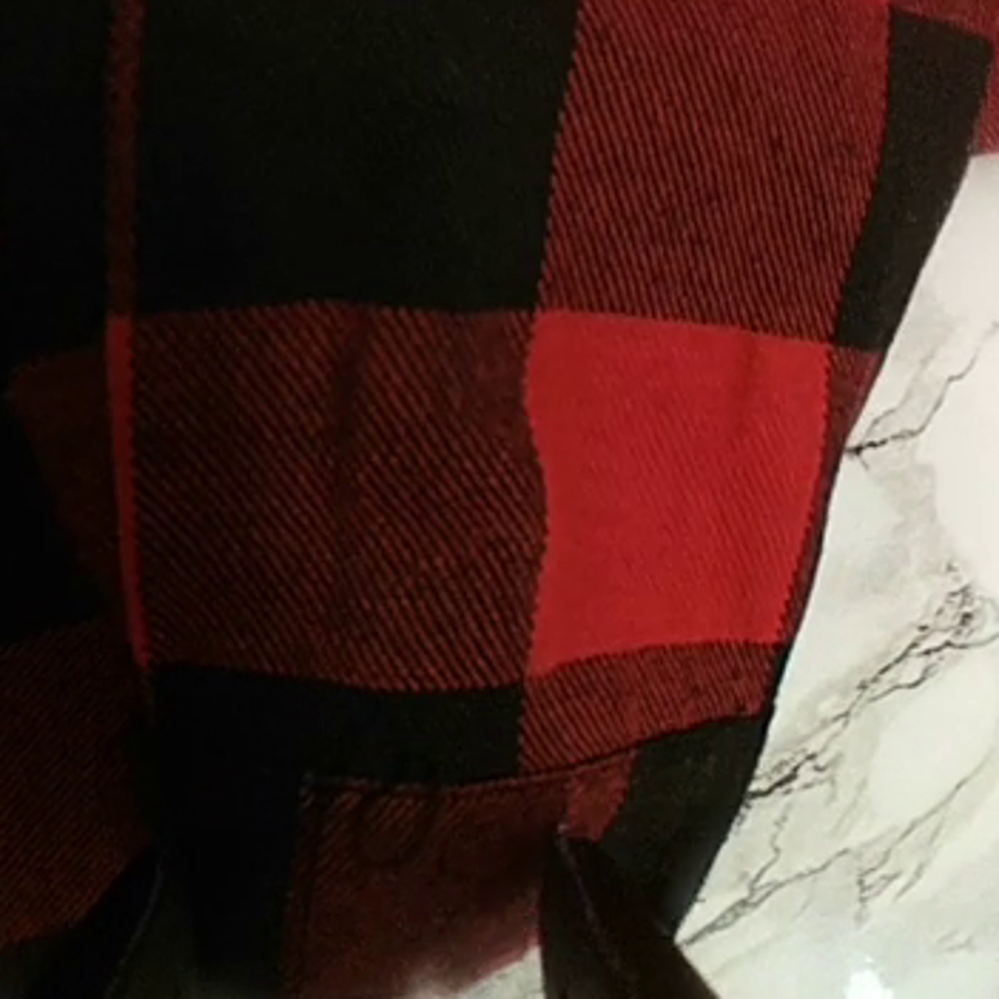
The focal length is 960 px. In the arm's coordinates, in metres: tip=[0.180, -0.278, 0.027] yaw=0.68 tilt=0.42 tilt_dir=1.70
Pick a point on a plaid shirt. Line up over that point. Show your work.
Plaid shirt: at (180, 249)
Where the gripper would land: (368, 888)
Error right in the image: about -0.016 m
Error up in the image: about 0.066 m
Image right, in the arm's axes = (cos(yaw), sin(yaw)) = (cos(0.68), sin(0.68)) = (0.778, 0.629)
Image up, in the arm's axes = (-sin(yaw), cos(yaw)) = (-0.629, 0.778)
Move = error right * image right + error up * image up = -0.016 * (0.778, 0.629) + 0.066 * (-0.629, 0.778) = (-0.054, 0.041) m
Goal = tip + move = (0.180, -0.278) + (-0.054, 0.041) = (0.126, -0.237) m
Distance to move = sqrt((-0.054)^2 + 0.041^2) = 0.068 m
Lined up before the move (within 0.02 m)? 0.068 >= 0.02, so no
